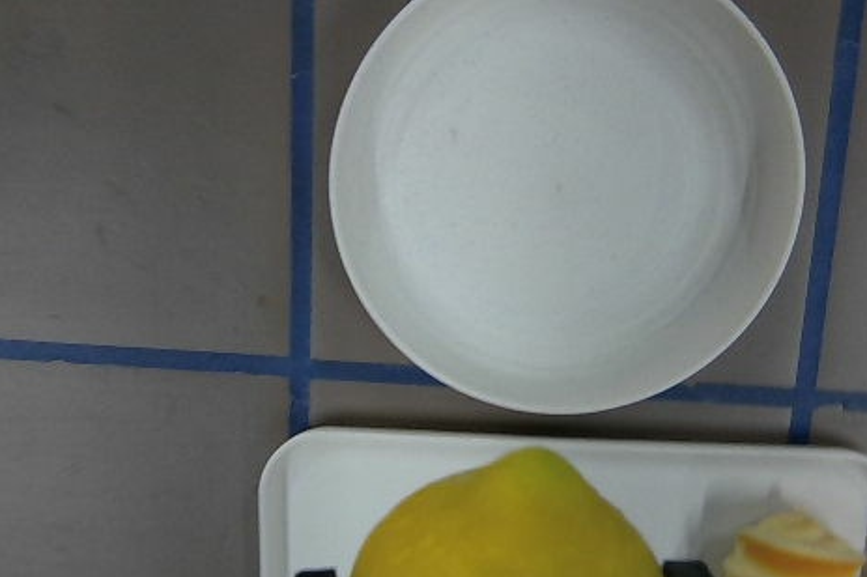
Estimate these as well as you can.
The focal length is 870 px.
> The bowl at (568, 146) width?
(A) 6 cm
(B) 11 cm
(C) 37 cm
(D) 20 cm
D
